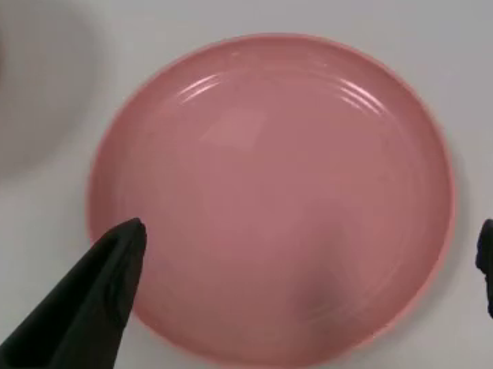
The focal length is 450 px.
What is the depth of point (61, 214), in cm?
22.7
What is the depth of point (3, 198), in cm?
23.3
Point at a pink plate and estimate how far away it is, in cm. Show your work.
Position in the image: (273, 161)
Edges: (191, 55), (358, 343)
Apparent size = √((358 - 191)² + (343 - 55)²) = 333 px
Physical size ≈ 16.8 cm
Distance = focal length × physical size / apparent size = 450 × 16.8 / 333 = 22.7 cm
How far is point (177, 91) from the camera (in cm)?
22.9
